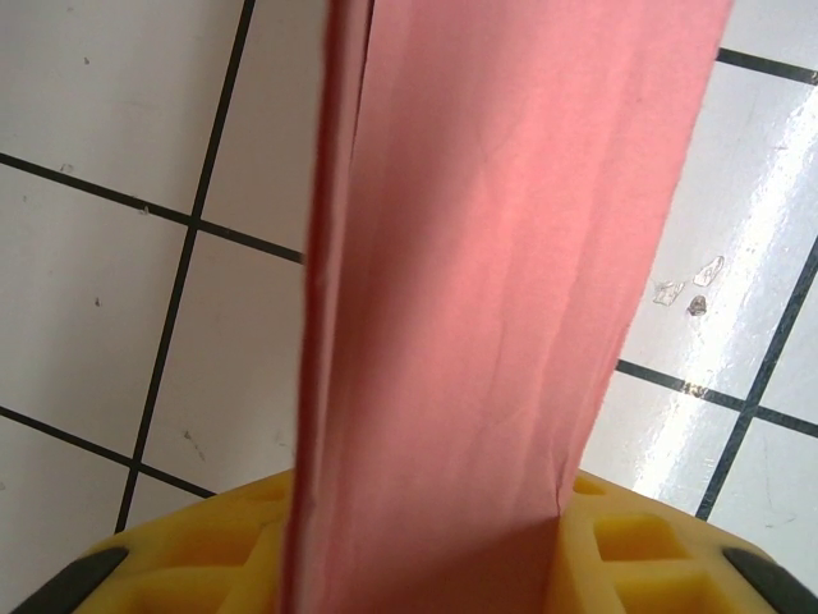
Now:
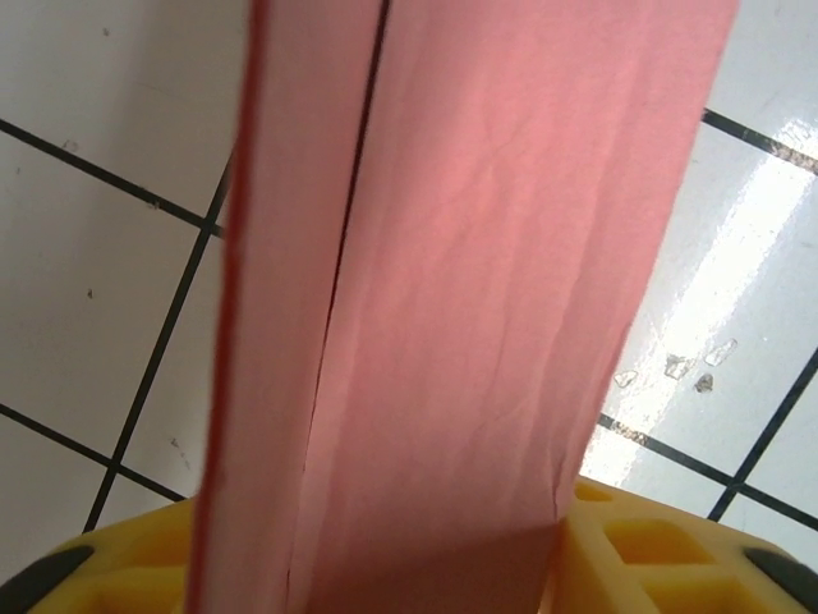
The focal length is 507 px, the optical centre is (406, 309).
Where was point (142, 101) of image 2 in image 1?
[123, 117]
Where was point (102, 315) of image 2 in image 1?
[110, 321]
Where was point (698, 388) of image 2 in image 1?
[691, 311]
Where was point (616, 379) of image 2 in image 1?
hidden
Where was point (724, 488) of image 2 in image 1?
[737, 413]
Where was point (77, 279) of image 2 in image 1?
[84, 290]
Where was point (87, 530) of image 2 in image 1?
[118, 530]
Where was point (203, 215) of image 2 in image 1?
[189, 213]
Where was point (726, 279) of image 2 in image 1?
[701, 195]
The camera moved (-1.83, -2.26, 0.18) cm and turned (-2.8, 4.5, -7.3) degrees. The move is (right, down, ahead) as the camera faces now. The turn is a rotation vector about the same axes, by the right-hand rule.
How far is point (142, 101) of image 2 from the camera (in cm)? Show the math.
Match in image 1: (123, 117)
Lens distortion: small
Without the rotation = (123, 117) rotated by (2.8, -4.5, 7.3) degrees = (92, 38)
Shift in y = 38 − 101 = -63 px
Pixels from centre = 38 − 309 = -271 px
Depth = (focal length × move down − pixels from centre × move ahead) / shift = (507 × (-2.26) − (-271) × 0.18) / (-63) = (-1145.82 − (-48.78)) / (-63) = -1097.04 / (-63) = 17.4 cm
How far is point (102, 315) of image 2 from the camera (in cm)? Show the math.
Match in image 1: (110, 321)
Lens distortion: small
Without the rotation = (110, 321) rotated by (2.8, -4.5, 7.3) degrees = (56, 254)
Shift in y = 254 − 315 = -61 px
Pixels from centre = 254 − 309 = -55 px
Depth = (focal length × move down − pixels from centre × move ahead) / shift = (507 × (-2.26) − (-55) × 0.18) / (-61) = (-1145.82 − (-9.9)) / (-61) = -1135.92 / (-61) = 18.6 cm
